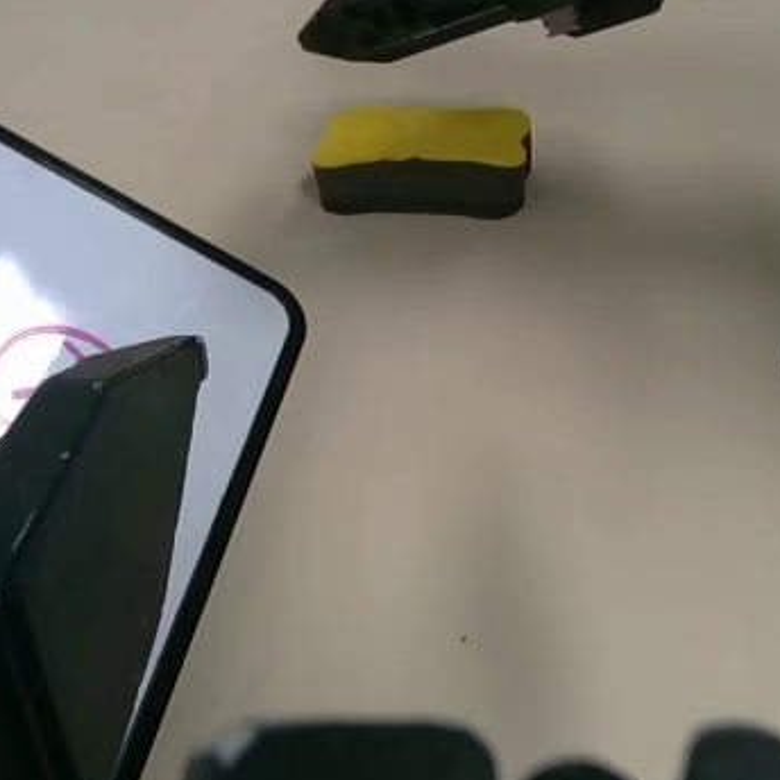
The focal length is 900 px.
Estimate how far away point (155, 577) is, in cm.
8.4
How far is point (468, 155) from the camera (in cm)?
28.9
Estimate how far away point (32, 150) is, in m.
0.21
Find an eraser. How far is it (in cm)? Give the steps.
Pixel: (422, 164)
Edges: (311, 163), (529, 163)
Size in pixels = 529 − 311 = 218 px
Real size ≈ 7.3 cm
Depth = focal length × real size / size in pixels = 900 × 7.3 / 218 = 30.1 cm
